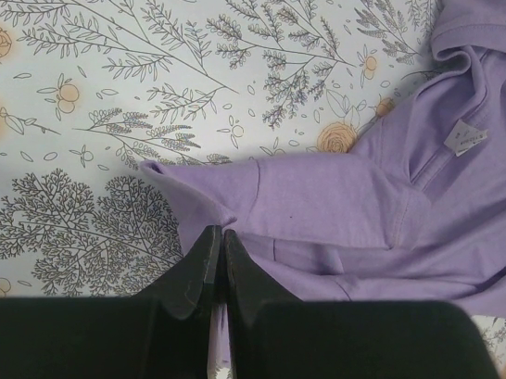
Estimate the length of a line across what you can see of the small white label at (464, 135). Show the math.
Actual size ≈ 2.0 cm
Endpoints: (455, 126), (474, 145)
Apparent size = √((474 - 455)² + (145 - 126)²) = 27 px
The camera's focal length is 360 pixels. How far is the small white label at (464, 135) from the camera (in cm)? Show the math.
Depth = focal length · actual size / apparent size = 360 · 2.0 / 27 = 26.7 cm
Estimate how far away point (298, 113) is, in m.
0.262
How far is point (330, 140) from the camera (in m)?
0.275
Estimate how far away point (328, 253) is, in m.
0.266
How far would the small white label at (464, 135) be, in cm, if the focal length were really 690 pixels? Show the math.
Depth = focal length · actual size / apparent size = 690 · 2.0 / 27 = 51.1 cm
